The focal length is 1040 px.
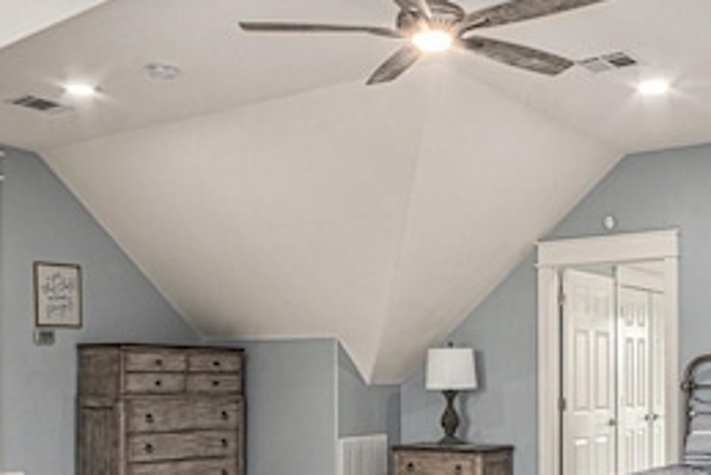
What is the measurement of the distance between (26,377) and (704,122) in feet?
14.3

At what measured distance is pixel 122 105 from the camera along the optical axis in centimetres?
580

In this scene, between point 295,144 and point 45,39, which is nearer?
point 45,39

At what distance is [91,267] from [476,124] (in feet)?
9.59

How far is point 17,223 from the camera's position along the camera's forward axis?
670cm

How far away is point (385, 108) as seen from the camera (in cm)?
540

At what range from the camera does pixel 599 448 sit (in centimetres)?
727

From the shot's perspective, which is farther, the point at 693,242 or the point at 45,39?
the point at 693,242

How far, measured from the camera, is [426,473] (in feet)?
21.8

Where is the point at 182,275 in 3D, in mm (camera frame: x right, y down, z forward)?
(-1164, 276, 7234)

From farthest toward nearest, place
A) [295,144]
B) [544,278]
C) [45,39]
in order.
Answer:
[544,278], [295,144], [45,39]

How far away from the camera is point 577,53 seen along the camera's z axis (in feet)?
15.8

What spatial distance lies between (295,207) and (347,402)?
1.49 metres

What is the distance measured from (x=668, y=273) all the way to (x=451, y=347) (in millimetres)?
1609

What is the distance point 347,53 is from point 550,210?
90.9 inches

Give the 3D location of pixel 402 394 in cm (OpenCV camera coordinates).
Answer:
(34, 113, 746)

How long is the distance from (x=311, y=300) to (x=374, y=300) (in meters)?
0.49

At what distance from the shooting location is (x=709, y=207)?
6.27 meters

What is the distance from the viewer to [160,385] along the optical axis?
6738mm

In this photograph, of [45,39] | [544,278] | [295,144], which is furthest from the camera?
[544,278]

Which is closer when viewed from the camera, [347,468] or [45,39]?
[45,39]

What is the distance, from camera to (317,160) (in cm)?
588

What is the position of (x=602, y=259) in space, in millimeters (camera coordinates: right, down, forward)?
(1605, 144, 6664)
